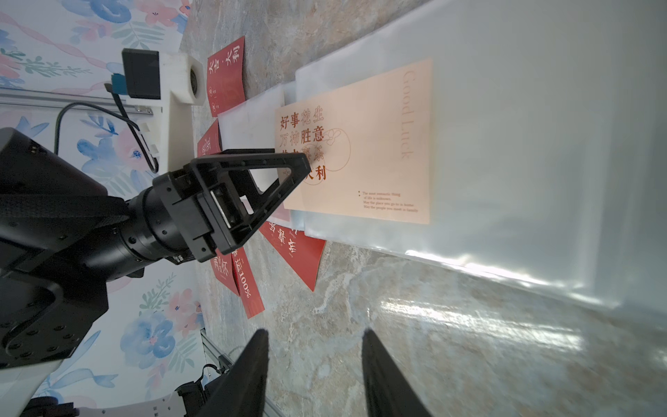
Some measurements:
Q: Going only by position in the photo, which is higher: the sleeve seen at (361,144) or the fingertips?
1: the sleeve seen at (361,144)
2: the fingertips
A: 1
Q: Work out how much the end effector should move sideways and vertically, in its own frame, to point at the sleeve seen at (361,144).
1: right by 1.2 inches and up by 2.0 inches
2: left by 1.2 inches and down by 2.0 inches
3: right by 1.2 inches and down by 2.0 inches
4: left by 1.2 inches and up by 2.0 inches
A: 1
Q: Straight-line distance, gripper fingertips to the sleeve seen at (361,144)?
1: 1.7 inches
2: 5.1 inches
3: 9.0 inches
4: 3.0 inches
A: 2
